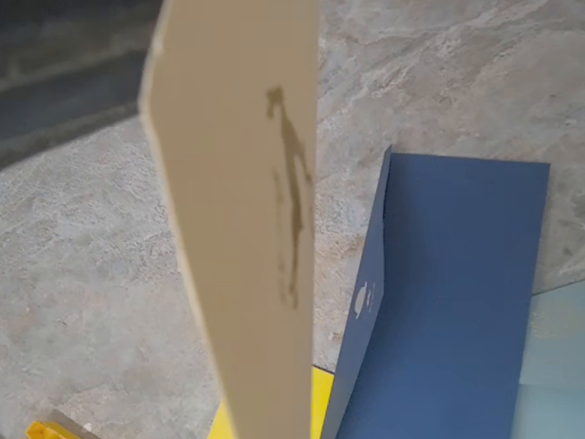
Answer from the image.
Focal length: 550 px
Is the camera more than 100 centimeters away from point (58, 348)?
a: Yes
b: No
b
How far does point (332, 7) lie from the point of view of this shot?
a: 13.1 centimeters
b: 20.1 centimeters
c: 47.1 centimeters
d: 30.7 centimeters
c
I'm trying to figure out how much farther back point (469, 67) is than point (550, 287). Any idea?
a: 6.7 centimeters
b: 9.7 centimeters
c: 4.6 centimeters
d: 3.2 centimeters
a
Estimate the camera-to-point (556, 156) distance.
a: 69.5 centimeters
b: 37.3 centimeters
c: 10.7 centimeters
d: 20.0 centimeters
b
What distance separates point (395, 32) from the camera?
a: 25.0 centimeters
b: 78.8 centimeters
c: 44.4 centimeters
c
